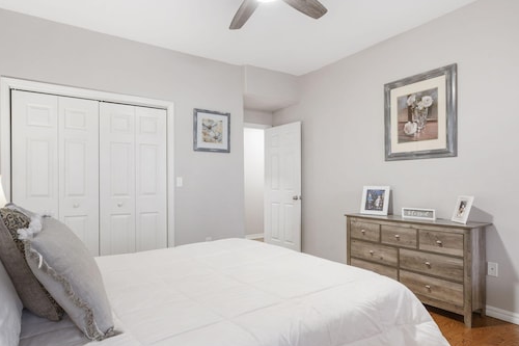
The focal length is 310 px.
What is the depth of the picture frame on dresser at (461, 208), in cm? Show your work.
Edges: (466, 195), (458, 223)
Actual size ≈ 24.7 cm
Size in pixels = √((466 − 458)² + (223 − 195)²) = 29 px
Depth = focal length × actual size / size in pixels = 310 × 24.7 / 29 = 264.0 cm
